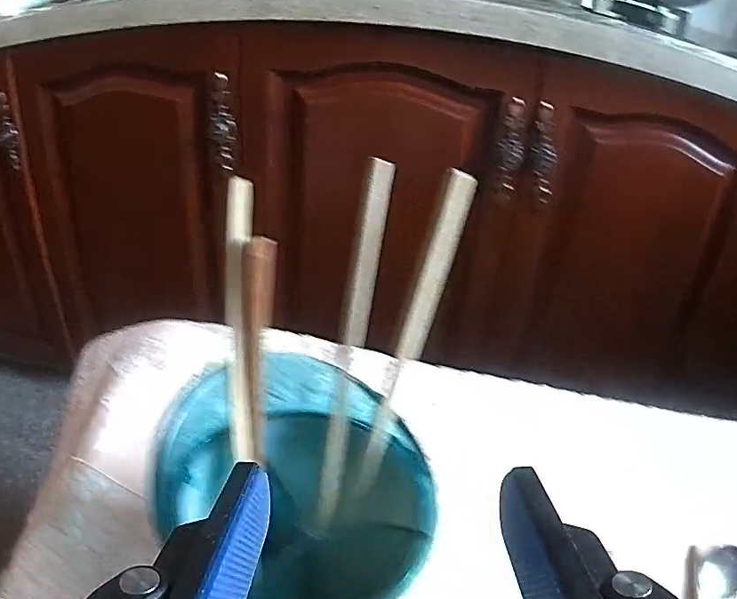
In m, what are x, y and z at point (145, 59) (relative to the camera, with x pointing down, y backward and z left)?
(-0.346, -0.683, 0.316)

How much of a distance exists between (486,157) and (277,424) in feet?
1.864

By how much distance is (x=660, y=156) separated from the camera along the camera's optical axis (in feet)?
2.218

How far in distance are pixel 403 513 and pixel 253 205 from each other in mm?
648

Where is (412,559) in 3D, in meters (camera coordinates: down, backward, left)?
(0.103, -0.200, -0.017)

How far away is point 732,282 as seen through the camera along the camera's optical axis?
75.9 cm

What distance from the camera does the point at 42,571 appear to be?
26.5 centimetres

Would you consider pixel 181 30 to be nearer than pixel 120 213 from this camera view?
Yes

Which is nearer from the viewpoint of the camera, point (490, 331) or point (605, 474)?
point (605, 474)

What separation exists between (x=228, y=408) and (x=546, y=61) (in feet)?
1.976

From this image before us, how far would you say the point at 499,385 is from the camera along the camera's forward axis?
14.43 inches

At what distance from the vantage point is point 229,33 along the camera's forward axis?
65.5cm

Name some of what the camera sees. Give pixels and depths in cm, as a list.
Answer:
- teal cup (301, 481): 25.2 cm
- metal spoon (724, 570): 28.6 cm

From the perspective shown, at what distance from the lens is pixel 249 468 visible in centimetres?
11.2

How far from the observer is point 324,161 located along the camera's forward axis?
75.2 centimetres

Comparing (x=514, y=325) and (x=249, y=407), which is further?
(x=514, y=325)

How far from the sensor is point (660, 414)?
351mm

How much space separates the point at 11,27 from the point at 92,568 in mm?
795
